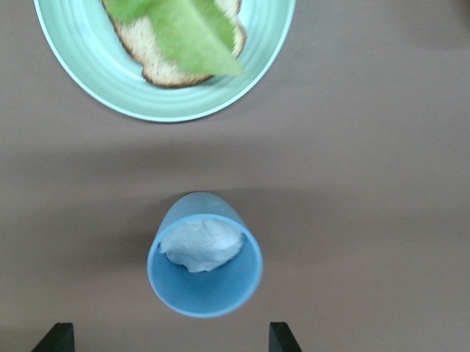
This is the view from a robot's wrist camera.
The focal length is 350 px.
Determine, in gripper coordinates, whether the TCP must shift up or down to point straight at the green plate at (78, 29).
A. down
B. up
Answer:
B
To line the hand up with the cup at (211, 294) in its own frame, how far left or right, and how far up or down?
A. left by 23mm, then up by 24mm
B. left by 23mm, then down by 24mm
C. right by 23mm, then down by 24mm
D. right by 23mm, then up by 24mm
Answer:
C
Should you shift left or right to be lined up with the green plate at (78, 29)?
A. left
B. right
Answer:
A
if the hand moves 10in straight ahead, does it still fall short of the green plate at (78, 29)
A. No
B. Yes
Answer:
A
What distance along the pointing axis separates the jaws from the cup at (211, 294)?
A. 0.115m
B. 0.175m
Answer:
A
